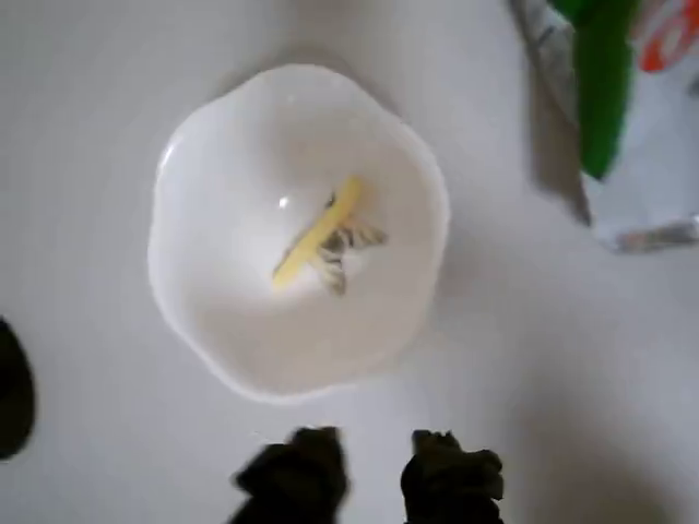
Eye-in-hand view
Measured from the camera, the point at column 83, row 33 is 11.4 inches away.
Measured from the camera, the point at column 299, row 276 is 9.4 inches away.
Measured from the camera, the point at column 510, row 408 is 8.8 inches away.
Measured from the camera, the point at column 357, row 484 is 9.8 inches away.
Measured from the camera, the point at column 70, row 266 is 11.9 inches away.
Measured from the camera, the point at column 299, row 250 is 9.3 inches away.
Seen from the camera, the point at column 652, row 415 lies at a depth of 8.1 inches.
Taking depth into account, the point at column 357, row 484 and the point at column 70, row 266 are 8.0 inches apart.
